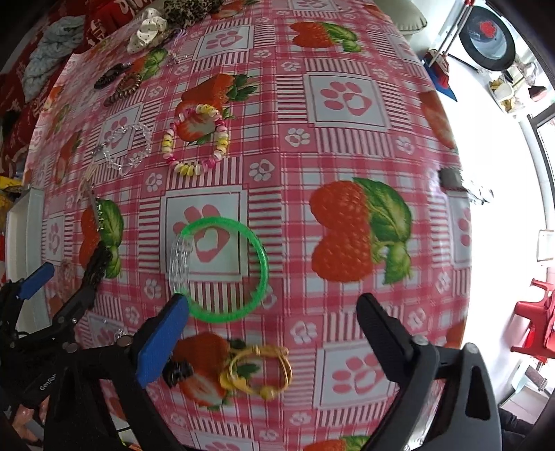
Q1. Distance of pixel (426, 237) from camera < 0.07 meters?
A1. no

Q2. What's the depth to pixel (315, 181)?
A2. approx. 0.153 meters

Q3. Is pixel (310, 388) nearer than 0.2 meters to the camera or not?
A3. yes

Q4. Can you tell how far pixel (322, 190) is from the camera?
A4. approx. 0.152 meters

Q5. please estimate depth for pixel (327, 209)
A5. approx. 0.151 meters

